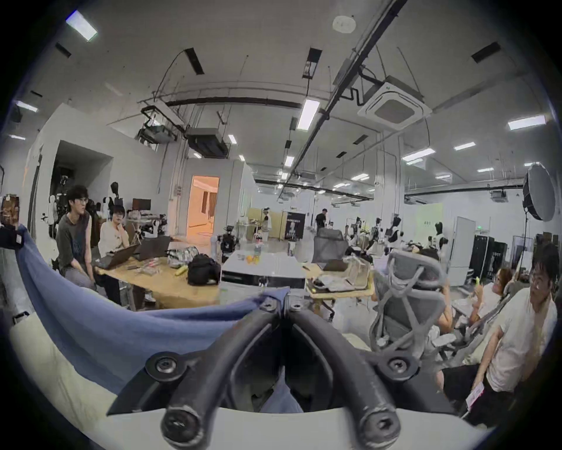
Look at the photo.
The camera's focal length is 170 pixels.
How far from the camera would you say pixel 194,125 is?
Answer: around 482.0 centimeters
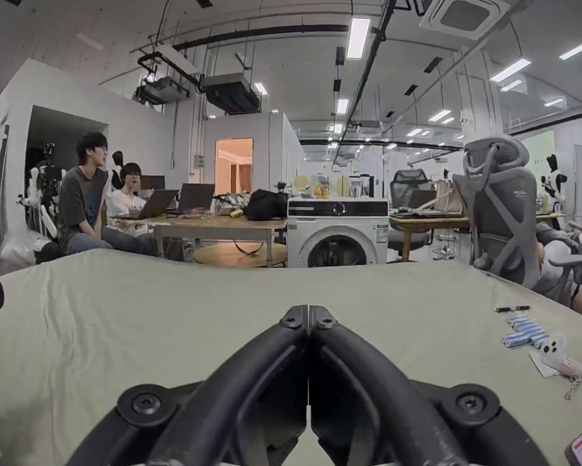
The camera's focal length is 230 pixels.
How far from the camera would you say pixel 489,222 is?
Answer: around 78.9 centimeters
